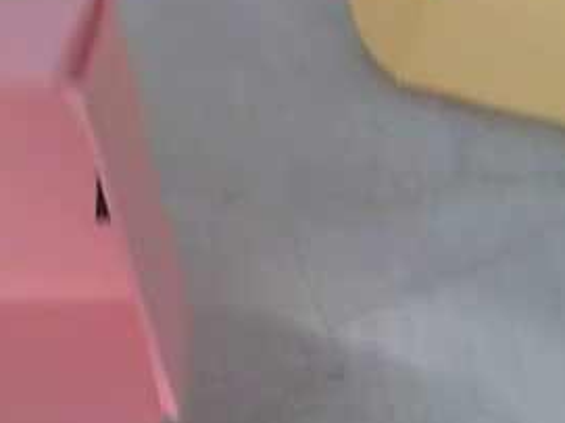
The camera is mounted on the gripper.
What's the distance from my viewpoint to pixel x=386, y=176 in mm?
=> 293 millimetres
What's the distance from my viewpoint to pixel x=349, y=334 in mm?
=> 276 millimetres
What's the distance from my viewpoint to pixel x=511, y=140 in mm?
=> 290 millimetres
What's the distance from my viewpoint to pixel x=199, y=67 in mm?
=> 321 millimetres
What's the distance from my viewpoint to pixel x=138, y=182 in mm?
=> 178 millimetres
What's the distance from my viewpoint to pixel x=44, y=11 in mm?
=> 158 millimetres
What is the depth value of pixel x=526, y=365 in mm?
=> 264 millimetres
